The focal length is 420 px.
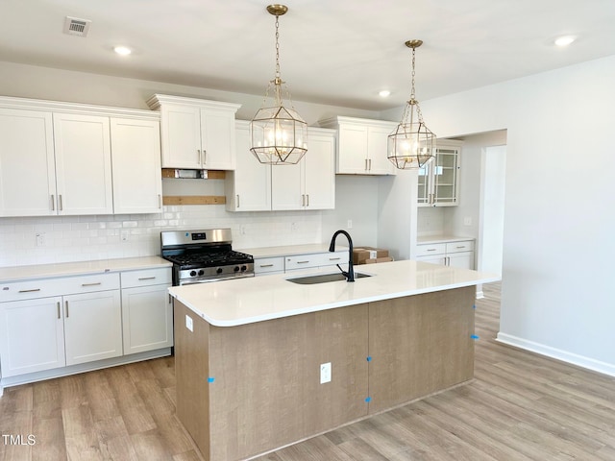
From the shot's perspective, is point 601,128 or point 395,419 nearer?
point 395,419

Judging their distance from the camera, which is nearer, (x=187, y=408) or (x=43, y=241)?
(x=187, y=408)

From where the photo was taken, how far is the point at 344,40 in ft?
10.4

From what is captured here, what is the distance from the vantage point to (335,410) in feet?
9.00

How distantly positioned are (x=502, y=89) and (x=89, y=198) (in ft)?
13.6

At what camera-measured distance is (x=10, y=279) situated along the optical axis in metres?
3.23

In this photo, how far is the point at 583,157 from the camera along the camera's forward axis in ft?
12.2

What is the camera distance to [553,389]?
3.34 m

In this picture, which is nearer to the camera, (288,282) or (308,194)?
(288,282)

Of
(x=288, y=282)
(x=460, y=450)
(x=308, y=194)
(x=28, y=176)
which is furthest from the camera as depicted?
(x=308, y=194)

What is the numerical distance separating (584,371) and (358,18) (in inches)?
136

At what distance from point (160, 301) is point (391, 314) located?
84.3 inches

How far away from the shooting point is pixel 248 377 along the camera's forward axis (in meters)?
2.40

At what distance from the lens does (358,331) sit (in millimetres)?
2793

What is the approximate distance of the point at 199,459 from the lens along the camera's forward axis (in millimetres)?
2424

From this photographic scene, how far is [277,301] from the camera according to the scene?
2.46m

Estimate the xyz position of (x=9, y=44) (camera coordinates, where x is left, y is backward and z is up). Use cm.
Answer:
(227, -324, 142)

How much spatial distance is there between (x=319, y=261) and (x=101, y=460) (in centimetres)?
284

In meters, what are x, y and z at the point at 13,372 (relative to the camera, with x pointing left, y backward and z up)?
(2.30, -3.33, -1.11)

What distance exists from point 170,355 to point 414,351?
2318 mm

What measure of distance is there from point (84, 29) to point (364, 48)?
202 cm

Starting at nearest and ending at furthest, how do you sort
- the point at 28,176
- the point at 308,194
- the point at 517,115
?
1. the point at 28,176
2. the point at 517,115
3. the point at 308,194

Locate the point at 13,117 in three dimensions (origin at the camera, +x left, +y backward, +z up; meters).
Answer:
(2.37, -3.42, 0.91)
